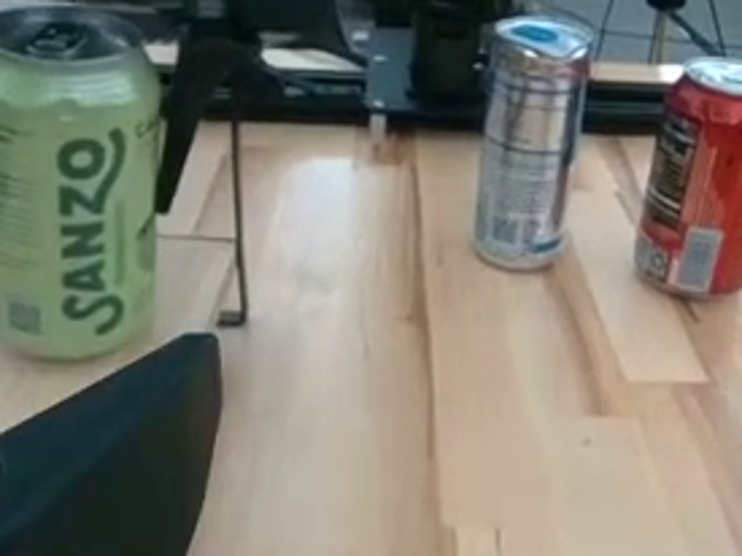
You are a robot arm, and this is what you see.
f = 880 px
Q1. Suppose a depth sensor read the green can seen at <63, 90> as exactly as far away as the red can seen at <729, 98>, and the reading for the red can seen at <729, 98> was accurate. Was the reading for the green can seen at <63, 90> too high or too low?
a: too low
b: too high
A1. b

Q2. Suppose a hand passes sideways just in front of the lens, blocking the green can seen at <63, 90> earlier than the silver can seen at <538, 49>. From which side, right or left, did it enter?
a: left
b: right
A2. a

Q3. After spinning the image half a turn, is the silver can seen at <538, 49> on the right-hand side?
a: yes
b: no
A3. b

Q4. If I drag the green can seen at <63, 90> straight toward the red can seen at <729, 98>, which way does it move in the image, right or left?
a: right
b: left
A4. a

